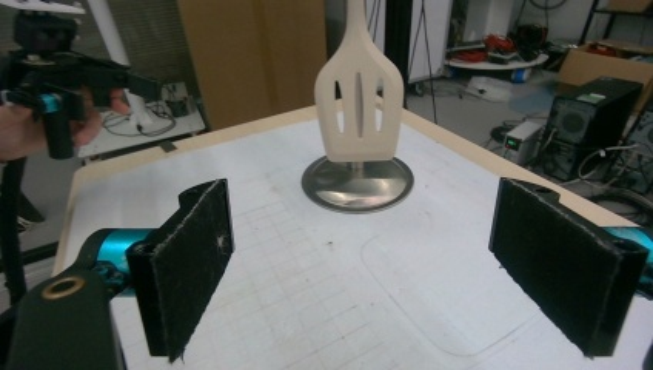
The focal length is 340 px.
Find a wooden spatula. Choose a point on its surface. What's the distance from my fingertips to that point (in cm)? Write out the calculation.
Where the fingertips would meet: pixel (352, 204), depth ≈ 11.2 cm
Wooden spatula: pixel (359, 71), depth ≈ 36.6 cm
Forward = object depth - fingertip depth = 36.6 - 11.2 = 25.4 cm
Right of the fingertips ≈ 2.8 cm
Down from the fingertips ≈ -13.0 cm
Total distance = sqrt(forward^2 + right^2 + down^2) = sqrt(25.4^2 + 2.8^2 + (-13.0)^2) = 28.7 cm
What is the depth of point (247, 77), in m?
1.806
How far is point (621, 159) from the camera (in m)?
1.381
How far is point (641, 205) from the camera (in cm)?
132.3
